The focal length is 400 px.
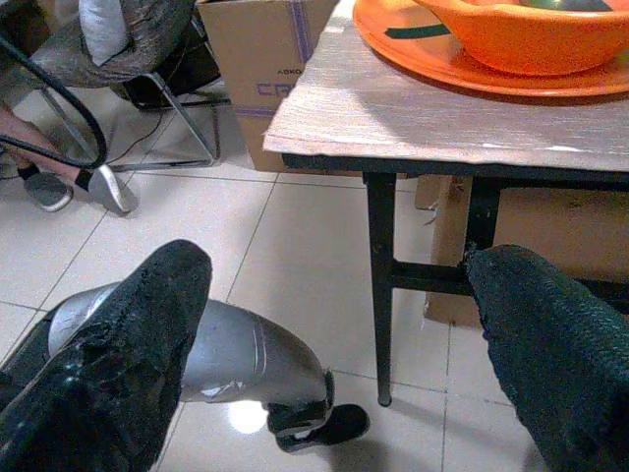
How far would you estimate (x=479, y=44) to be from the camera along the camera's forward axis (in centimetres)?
22.9

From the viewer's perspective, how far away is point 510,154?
0.688 ft

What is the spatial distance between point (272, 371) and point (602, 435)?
35.9 centimetres

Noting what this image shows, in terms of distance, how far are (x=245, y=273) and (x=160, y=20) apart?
70.2 centimetres

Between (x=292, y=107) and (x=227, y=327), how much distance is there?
203mm

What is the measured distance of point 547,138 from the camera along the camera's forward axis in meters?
0.212

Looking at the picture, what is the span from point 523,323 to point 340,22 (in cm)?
33.4

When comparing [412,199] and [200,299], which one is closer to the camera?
[200,299]

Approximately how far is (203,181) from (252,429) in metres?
0.748

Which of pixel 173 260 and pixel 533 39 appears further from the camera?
pixel 533 39

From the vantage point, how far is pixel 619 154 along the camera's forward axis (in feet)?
0.642

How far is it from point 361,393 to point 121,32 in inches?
40.85

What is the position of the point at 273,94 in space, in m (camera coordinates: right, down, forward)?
(-0.099, -0.354, 1.018)

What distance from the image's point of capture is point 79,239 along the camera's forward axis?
1167 millimetres

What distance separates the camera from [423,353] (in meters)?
0.795

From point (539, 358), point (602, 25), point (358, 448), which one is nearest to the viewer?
point (539, 358)

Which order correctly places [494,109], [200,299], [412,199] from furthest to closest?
1. [412,199]
2. [494,109]
3. [200,299]

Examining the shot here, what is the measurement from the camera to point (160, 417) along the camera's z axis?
2.77 inches

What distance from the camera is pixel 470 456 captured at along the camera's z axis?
688 mm

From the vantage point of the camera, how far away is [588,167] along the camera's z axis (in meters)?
0.197

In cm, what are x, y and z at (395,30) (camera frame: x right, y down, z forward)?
(6.4, -15.4, 30.2)

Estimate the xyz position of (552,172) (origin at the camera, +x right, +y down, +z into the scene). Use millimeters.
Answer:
(127, -31, 206)

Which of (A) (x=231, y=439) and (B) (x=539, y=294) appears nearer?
(B) (x=539, y=294)
